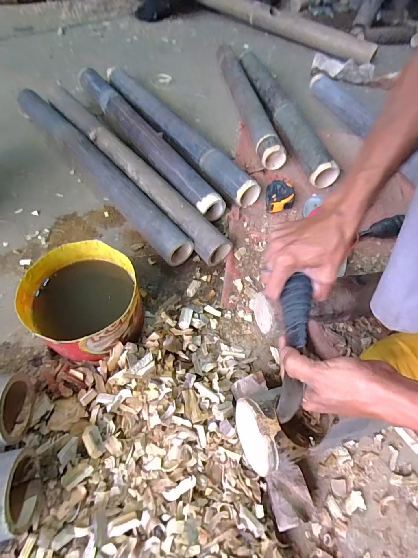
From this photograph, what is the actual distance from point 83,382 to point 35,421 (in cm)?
6.8

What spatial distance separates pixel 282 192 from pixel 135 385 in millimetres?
454

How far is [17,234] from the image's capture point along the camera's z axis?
0.562m

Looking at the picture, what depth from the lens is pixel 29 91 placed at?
0.794m

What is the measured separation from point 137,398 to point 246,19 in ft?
4.792

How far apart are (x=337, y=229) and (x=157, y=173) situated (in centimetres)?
42.0

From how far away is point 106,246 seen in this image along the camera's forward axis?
0.447 meters

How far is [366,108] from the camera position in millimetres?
757

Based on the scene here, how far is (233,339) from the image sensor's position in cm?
47.4

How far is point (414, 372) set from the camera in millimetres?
336

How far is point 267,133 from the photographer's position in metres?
0.682

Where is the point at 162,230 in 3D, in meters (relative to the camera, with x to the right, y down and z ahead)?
(-0.079, -0.083, 0.518)

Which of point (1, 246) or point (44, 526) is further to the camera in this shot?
point (1, 246)

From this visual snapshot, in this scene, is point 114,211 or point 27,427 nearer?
point 27,427

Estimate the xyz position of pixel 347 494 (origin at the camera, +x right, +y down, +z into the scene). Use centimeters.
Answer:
(16.7, 25.8, 36.5)

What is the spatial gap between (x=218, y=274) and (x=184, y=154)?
314 mm

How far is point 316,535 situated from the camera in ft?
1.124

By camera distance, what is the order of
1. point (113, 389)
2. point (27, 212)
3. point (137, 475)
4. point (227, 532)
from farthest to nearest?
1. point (27, 212)
2. point (113, 389)
3. point (137, 475)
4. point (227, 532)

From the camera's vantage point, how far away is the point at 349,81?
967mm

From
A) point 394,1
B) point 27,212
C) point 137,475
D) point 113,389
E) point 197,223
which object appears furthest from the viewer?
point 394,1

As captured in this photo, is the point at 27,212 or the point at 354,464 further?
the point at 27,212

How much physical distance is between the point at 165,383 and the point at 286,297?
199 millimetres

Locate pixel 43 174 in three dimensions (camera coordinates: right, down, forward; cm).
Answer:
(-35.6, -22.5, 65.4)
